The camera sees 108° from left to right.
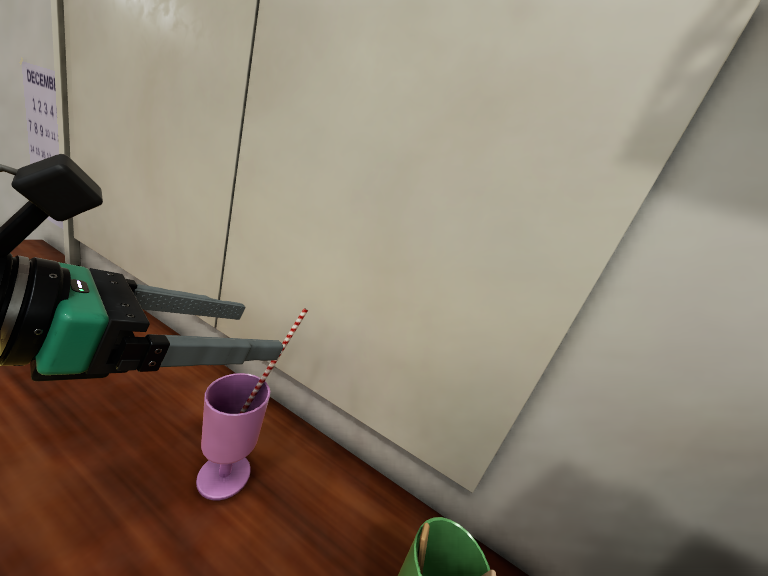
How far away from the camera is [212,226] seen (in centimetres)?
46.6

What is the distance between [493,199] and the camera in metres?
0.291

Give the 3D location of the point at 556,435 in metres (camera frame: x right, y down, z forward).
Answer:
(0.196, 0.168, 0.318)

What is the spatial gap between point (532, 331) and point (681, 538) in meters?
0.257

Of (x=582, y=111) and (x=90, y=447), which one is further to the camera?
(x=90, y=447)

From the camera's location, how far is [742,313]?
24.0cm

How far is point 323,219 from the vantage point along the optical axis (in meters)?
0.378

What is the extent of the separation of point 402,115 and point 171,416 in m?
0.512

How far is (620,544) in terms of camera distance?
1.021 feet

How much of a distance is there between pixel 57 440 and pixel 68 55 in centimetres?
70.4

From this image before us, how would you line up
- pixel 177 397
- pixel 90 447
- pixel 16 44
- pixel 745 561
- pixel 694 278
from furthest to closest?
1. pixel 16 44
2. pixel 177 397
3. pixel 90 447
4. pixel 745 561
5. pixel 694 278

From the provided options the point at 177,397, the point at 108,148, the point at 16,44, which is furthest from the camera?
the point at 16,44

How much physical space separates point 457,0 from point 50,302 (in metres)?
0.404

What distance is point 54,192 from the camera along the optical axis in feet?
0.471

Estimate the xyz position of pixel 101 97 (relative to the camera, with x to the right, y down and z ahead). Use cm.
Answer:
(-53.0, -35.8, 52.5)

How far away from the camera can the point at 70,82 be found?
0.557 metres

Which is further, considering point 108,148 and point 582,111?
point 108,148

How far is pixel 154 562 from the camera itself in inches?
10.57

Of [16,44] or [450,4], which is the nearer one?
[450,4]

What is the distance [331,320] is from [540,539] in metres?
0.382

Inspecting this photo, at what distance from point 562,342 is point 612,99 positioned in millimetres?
228

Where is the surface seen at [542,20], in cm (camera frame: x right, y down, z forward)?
(14.2, -23.9, 25.0)

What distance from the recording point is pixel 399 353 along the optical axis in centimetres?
36.7
